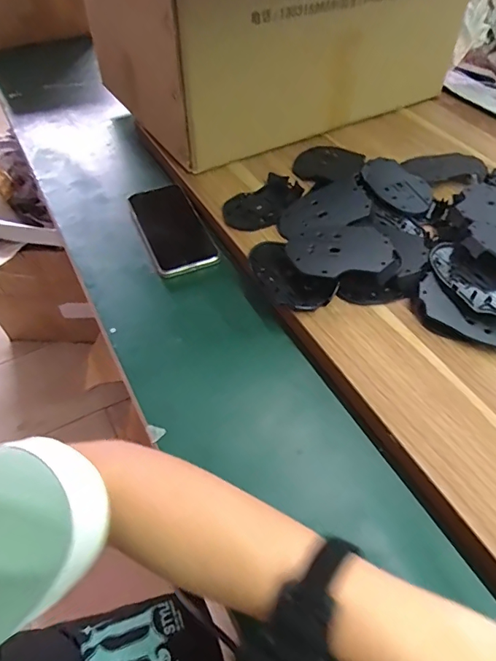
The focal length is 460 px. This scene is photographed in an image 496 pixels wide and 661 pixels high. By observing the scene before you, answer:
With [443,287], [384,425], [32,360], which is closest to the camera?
[384,425]

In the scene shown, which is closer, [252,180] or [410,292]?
[410,292]

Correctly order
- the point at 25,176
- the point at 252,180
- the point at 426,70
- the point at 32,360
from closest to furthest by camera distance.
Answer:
the point at 252,180 → the point at 426,70 → the point at 25,176 → the point at 32,360

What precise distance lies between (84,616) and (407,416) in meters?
0.416

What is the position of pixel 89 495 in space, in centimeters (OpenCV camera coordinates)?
(-9.9, 10.3, 28.9)

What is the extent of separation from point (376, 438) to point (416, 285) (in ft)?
0.572

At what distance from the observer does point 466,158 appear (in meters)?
0.662

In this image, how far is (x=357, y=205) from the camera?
56.1 cm

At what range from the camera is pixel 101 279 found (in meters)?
0.563

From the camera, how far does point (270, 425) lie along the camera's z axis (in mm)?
435

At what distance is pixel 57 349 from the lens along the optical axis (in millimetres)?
1335

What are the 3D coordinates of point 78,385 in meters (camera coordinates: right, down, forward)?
(-0.443, 0.144, 1.209)

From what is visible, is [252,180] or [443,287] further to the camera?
[252,180]

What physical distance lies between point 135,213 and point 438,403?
444 mm

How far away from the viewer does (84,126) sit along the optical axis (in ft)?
2.635

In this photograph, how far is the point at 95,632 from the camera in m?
0.454

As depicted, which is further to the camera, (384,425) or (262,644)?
(384,425)

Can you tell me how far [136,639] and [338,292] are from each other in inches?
15.54

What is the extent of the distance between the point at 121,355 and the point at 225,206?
239mm

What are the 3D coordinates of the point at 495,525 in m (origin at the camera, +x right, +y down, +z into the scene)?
(0.188, 0.148, 0.352)

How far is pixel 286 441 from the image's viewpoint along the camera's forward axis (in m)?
0.423

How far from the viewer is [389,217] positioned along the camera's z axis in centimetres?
57.5

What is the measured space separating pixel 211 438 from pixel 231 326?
0.128 meters
